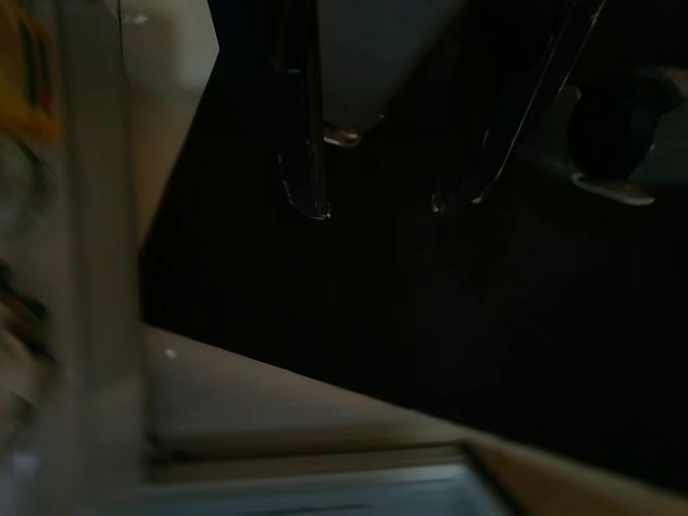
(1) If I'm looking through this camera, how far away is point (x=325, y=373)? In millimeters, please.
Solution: Looks like 621 millimeters.
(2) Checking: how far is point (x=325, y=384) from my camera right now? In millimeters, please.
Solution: I'd estimate 622 millimeters.
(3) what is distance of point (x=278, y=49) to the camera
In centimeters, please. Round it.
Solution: The depth is 6 centimeters.
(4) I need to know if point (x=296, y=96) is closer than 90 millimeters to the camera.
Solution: Yes
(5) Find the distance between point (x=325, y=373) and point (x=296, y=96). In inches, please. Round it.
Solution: About 23 inches, straight-line.
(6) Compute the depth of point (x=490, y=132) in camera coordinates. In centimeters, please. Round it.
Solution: It's roughly 8 centimeters from the lens.
